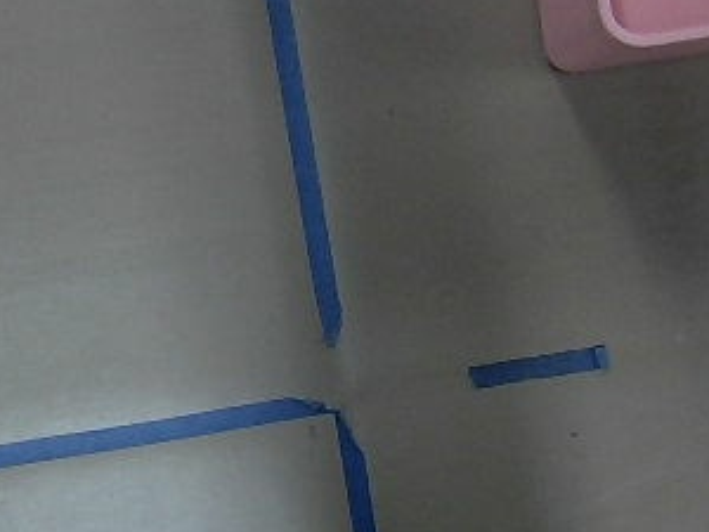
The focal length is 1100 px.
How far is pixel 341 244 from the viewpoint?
1.572 feet

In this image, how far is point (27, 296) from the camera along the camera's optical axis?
46.8 centimetres

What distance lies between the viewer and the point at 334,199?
1.571 ft

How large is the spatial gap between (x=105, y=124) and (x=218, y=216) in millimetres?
63

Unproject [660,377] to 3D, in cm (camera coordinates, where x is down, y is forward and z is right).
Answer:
(4.9, 49.0, 13.3)

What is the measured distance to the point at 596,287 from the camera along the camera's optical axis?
0.488 metres

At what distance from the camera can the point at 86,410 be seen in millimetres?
470

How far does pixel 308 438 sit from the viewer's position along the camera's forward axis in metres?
0.478

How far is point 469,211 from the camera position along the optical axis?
484 millimetres

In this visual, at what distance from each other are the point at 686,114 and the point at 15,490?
33.4 cm

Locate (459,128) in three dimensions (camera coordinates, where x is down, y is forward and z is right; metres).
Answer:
(-0.059, 0.483, 0.045)

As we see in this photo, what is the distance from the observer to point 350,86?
1.573 feet

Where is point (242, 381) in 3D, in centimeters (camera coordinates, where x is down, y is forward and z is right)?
(5.1, 47.5, -4.9)

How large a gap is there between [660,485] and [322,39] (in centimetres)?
24.4

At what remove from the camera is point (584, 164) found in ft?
1.599

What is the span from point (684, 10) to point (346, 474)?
0.803 ft

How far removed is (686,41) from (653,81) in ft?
0.310

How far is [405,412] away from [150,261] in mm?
130
